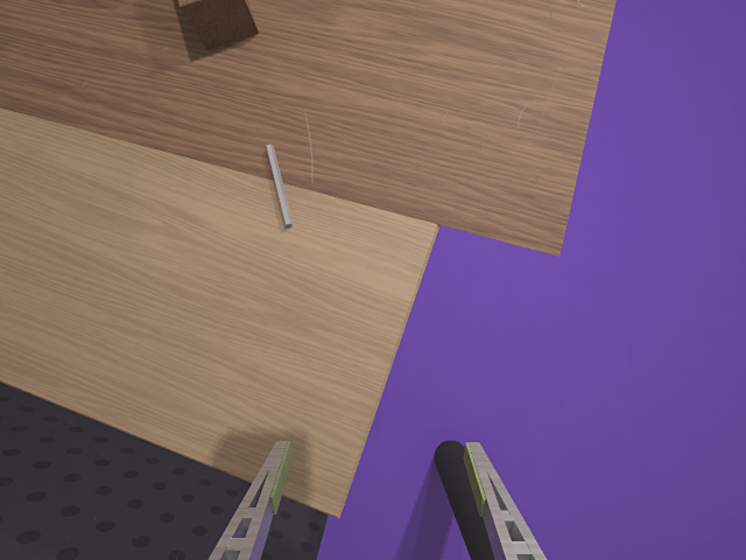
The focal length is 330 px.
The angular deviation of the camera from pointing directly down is 7 deg.
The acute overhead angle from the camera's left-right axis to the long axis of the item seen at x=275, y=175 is 75 deg.
